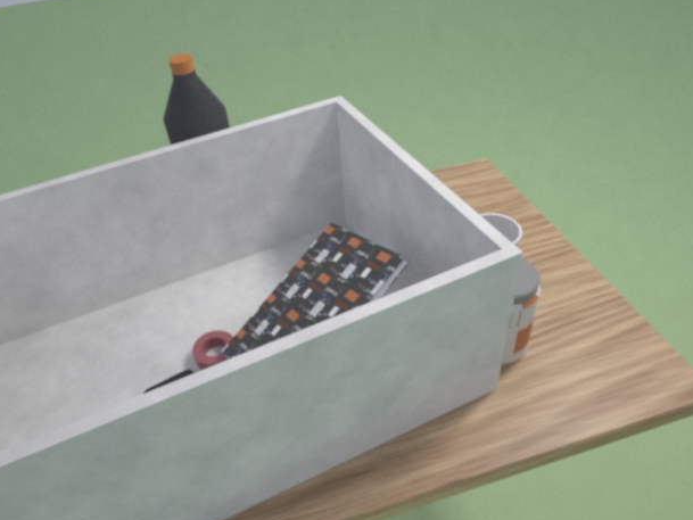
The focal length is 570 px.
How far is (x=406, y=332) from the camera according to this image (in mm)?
542

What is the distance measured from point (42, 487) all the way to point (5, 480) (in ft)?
0.103

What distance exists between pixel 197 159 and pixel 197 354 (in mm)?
261

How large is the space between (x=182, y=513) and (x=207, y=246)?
1.344 feet

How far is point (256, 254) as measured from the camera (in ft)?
2.974

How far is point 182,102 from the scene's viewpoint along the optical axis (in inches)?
29.39

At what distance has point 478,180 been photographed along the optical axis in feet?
3.361

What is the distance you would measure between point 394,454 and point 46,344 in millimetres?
512

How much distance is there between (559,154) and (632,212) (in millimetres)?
406

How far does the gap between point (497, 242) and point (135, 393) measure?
19.04 inches

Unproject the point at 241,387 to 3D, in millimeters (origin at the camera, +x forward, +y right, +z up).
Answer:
(481, -89, -109)

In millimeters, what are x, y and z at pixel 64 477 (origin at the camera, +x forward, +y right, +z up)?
(447, -226, -174)

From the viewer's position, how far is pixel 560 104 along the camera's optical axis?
2.526 meters

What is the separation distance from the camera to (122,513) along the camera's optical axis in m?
0.509

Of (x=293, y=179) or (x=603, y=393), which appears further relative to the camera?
(x=293, y=179)

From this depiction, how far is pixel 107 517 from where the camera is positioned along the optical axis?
503 millimetres

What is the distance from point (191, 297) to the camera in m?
0.842

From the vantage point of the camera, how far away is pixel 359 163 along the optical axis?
813 mm

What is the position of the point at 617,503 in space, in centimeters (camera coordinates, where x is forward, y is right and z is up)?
(122.2, 57.2, -51.5)
